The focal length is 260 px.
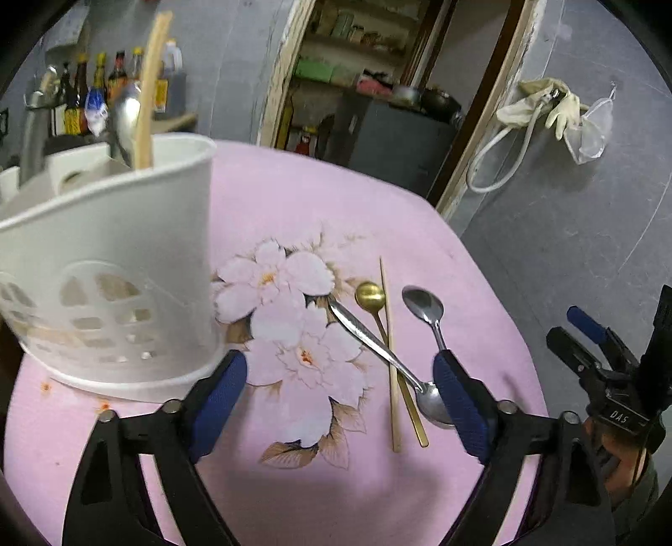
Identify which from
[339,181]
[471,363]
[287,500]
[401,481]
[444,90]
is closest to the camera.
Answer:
[287,500]

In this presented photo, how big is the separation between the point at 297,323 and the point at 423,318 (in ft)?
0.371

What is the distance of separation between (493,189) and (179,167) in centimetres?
96.6

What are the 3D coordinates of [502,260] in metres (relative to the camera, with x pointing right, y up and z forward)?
(0.580, 0.080, 0.769)

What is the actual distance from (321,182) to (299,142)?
1422mm

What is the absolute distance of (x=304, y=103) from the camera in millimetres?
1596

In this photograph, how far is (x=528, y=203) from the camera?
2.141 ft

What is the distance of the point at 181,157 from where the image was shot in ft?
0.272

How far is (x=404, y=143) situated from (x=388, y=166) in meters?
0.147

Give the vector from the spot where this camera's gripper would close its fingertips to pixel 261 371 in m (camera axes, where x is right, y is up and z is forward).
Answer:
(-0.047, -0.020, 0.020)

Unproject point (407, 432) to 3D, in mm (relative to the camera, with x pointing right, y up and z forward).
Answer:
(47, -100, 148)

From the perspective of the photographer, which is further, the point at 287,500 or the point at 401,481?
the point at 401,481

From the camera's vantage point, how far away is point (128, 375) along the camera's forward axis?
0.093 meters

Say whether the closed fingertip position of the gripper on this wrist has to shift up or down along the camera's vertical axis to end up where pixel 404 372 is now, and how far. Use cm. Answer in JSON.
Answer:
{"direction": "down", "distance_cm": 3.2}

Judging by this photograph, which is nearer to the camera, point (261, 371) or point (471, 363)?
point (261, 371)

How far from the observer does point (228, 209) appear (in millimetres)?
251

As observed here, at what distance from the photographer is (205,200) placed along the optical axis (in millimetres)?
78

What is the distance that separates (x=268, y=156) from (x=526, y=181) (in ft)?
2.702

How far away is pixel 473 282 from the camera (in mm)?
289

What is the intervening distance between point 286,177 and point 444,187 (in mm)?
811

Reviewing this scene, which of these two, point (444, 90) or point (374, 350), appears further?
point (444, 90)

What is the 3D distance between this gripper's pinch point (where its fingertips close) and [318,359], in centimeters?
4.3

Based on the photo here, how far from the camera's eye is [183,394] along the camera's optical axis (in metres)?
0.117

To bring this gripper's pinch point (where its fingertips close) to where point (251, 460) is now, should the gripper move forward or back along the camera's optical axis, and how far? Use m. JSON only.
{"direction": "back", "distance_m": 0.021}

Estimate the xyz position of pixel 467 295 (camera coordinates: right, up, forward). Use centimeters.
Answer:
(14.8, -1.3, 26.6)

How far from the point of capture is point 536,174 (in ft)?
1.997

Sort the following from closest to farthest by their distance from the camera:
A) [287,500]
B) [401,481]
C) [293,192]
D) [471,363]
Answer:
[287,500] < [401,481] < [471,363] < [293,192]
